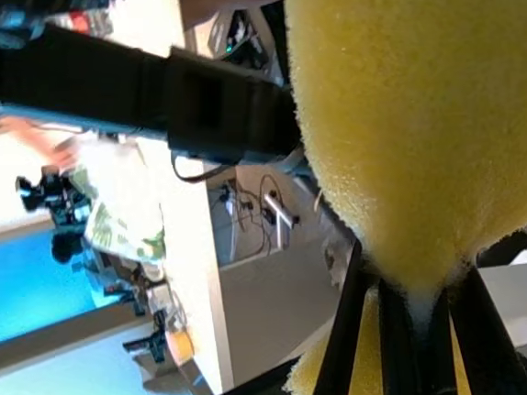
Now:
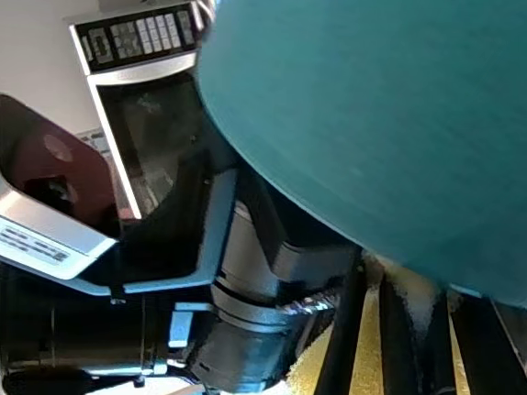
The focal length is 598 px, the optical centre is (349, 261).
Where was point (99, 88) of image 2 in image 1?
out of view
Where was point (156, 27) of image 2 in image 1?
out of view
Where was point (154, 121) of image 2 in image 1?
out of view
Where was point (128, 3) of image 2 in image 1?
out of view
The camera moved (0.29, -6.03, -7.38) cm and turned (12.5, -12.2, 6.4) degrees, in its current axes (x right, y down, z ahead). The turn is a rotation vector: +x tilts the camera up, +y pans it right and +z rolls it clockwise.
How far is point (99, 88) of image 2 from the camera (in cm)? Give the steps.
Same point in image 1: out of view, so can't triangulate
Depth ≈ 118.3 cm
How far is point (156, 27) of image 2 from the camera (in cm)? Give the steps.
Same point in image 1: out of view, so can't triangulate
Depth ≈ 120.1 cm
